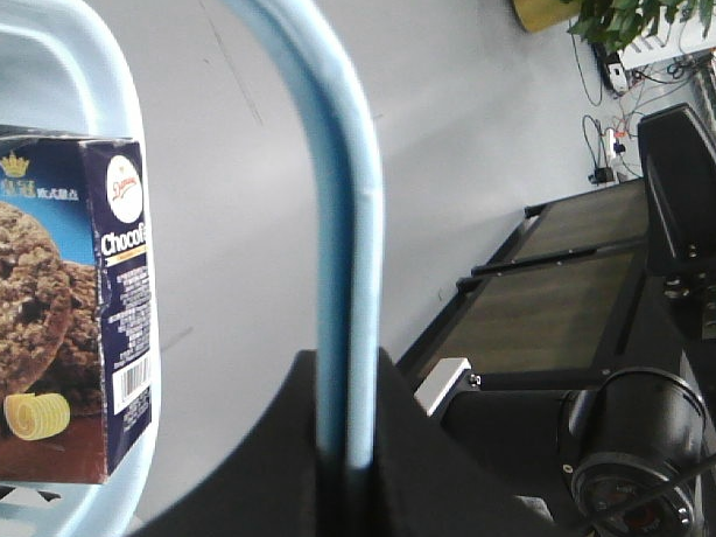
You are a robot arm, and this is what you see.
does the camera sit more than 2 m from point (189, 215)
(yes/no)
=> No
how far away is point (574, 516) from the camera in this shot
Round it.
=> Estimated at 0.3 m.
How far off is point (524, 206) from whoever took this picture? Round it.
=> It's about 2.6 m away.
